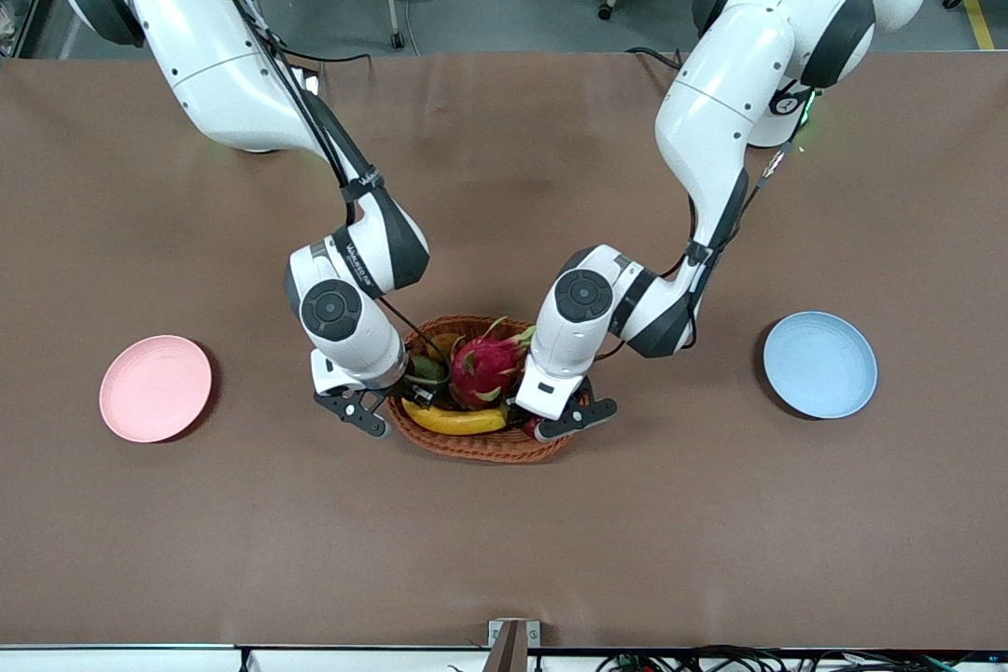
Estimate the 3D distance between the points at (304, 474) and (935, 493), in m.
1.07
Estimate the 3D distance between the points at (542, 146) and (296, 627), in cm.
99.7
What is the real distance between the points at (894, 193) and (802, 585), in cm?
79.7
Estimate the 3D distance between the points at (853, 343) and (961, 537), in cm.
35.2
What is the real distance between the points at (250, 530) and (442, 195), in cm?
71.4
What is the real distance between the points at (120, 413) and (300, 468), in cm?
34.4
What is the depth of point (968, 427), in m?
1.06
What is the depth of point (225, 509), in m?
1.04
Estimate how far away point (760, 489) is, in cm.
103.7
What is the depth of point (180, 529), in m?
1.03
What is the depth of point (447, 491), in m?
1.04
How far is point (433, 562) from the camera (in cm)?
100.6
